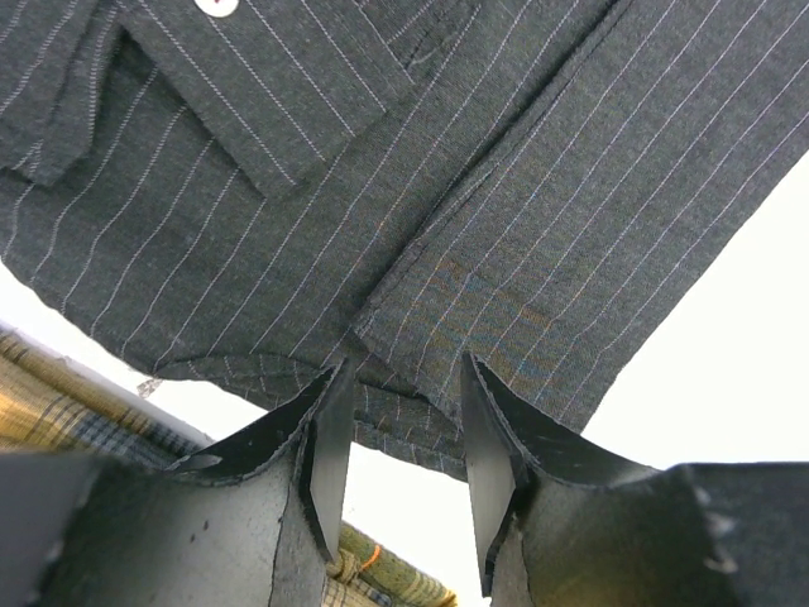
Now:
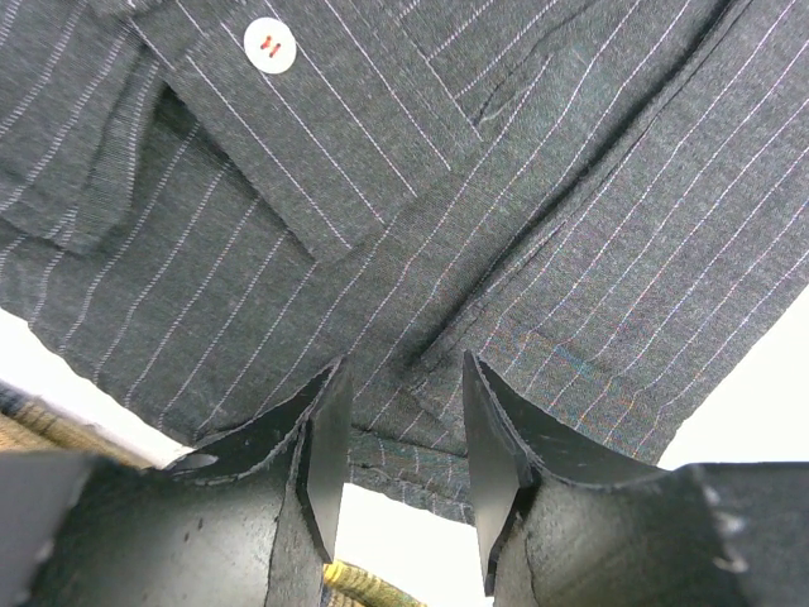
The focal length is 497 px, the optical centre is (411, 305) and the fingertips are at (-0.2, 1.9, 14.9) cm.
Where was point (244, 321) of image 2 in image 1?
[200, 256]
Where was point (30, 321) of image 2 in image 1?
[4, 255]
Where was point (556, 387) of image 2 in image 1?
[498, 330]
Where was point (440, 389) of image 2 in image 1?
[385, 327]
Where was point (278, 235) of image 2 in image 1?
[230, 174]
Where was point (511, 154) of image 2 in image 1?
[445, 100]
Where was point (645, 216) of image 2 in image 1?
[573, 162]
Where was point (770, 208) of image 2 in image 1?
[695, 156]
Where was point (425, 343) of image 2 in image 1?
[371, 283]
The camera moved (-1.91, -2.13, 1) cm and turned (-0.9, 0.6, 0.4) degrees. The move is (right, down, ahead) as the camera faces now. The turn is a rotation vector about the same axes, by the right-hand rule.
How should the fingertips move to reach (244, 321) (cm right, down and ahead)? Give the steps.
Same point in image 1: (200, 256)
Lens distortion: small
With the camera's turn undone = (200, 256) rotated by (0.9, -0.6, -0.4) degrees = (193, 249)
Shift in y = 249 - 321 = -72 px
Pixels from centre = 249 - 305 = -56 px
Depth = (focal length * move down - pixels from centre * move ahead) / shift = (497 * (-2.13) - (-56) * 1) / (-72) = (-1058.61 - (-56)) / (-72) = -1002.61 / (-72) = 13.9 cm
Right of the camera = (x - centre x) * depth / focal length = (244 - 411) * 13.9 / 497 = -4.7 cm
Down from the camera = (y - centre y) * depth / focal length = (321 - 305) * 13.9 / 497 = 0.4 cm
Offset = (right, down, depth) - fingertips = (-4.7, 0.4, 13.9) - (-0.2, 1.9, 14.9) = (-4.5, -1.5, -1.0) cm
Between the fingers? maybe
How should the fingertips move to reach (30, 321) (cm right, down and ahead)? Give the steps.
Same point in image 1: (4, 255)
Lens distortion: small
With the camera's turn undone = (4, 255) rotated by (0.9, -0.6, -0.4) degrees = (-6, 250)
Shift in y = 250 - 321 = -71 px
Pixels from centre = 250 - 305 = -55 px
Depth = (focal length * move down - pixels from centre * move ahead) / shift = (497 * (-2.13) - (-55) * 1) / (-71) = (-1058.61 - (-55)) / (-71) = -1003.61 / (-71) = 14.1 cm
Right of the camera ~ -11.0 cm
Down from the camera ~ 0.5 cm
Offset = (right, down, depth) - fingertips = (-11.0, 0.5, 14.1) - (-0.2, 1.9, 14.9) = (-10.8, -1.4, -0.8) cm
Between the fingers? no
